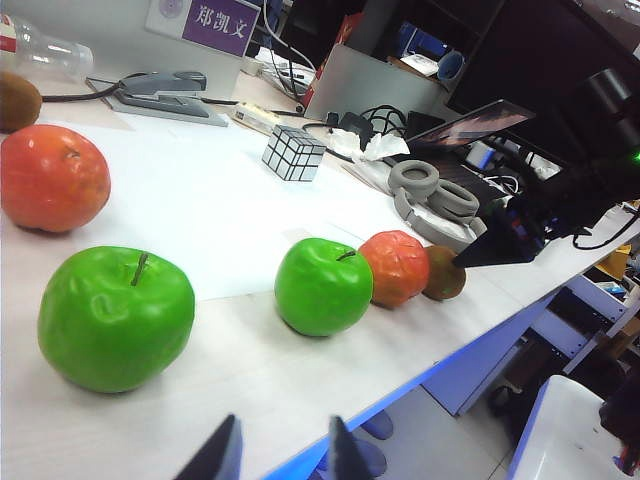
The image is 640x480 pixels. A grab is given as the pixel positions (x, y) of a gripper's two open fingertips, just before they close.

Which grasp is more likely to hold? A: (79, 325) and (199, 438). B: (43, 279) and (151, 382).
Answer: B

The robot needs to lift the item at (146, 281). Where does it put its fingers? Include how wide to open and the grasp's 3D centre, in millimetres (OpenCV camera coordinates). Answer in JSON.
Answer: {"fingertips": [[28, 298], [202, 332]], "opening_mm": 90, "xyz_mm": [-115, 42, 252]}

